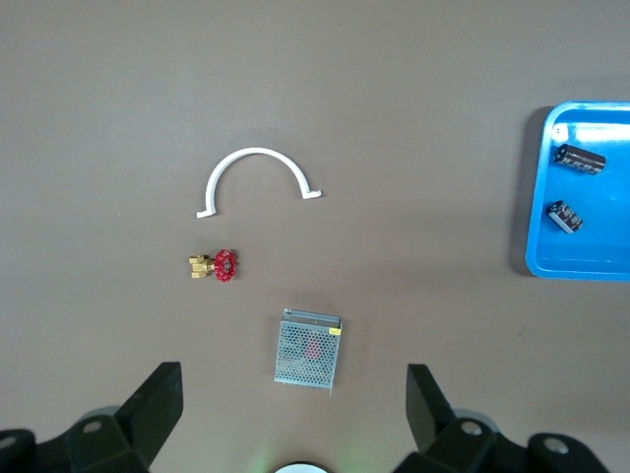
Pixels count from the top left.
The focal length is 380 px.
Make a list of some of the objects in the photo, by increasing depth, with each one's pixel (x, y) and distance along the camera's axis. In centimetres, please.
black cylindrical capacitor: [591, 163], 55.7 cm
black cylindrical capacitor: [561, 213], 56.8 cm
white curved handle: [227, 161], 59.5 cm
brass valve red handle: [223, 265], 60.4 cm
blue plastic tray: [599, 250], 60.7 cm
metal power supply: [308, 342], 62.9 cm

